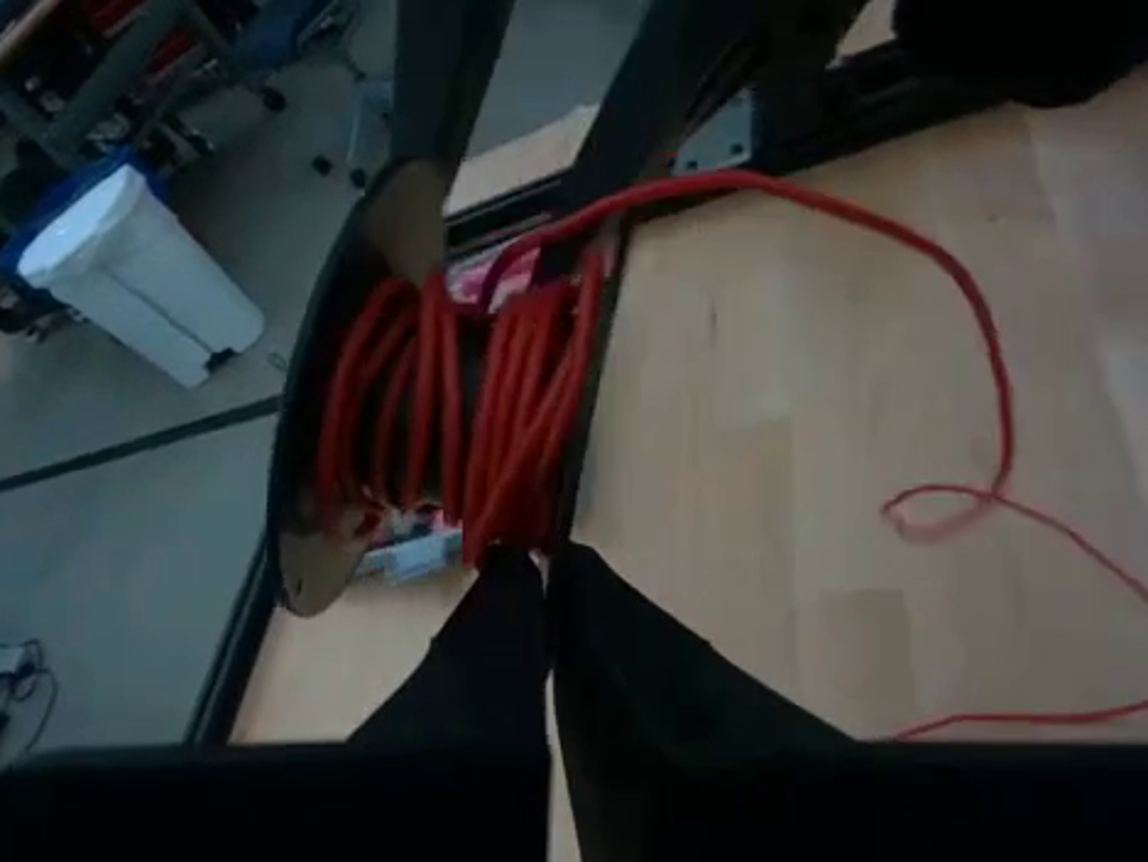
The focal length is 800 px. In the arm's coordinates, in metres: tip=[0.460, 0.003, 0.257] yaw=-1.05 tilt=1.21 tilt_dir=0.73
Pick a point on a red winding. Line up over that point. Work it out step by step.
Red winding: at (461, 402)
Spot straight below the gripper: (560, 585)
Error right in the image: about -0.003 m
Error up in the image: about 0.019 m
Image right, in the arm's axes = (cos(yaw), sin(yaw)) = (cos(-1.05), sin(-1.05)) = (0.498, -0.867)
Image up, in the arm's axes = (-sin(yaw), cos(yaw)) = (0.867, 0.498)
Move = error right * image right + error up * image up = -0.003 * (0.498, -0.867) + 0.019 * (0.867, 0.498) = (0.015, 0.012) m
Goal = tip + move = (0.460, 0.003) + (0.015, 0.012) = (0.475, 0.015) m
Distance to move = sqrt(0.015^2 + 0.012^2) = 0.019 m
Lined up to begin with (within 0.02 m)? 0.019 < 0.02, so yes
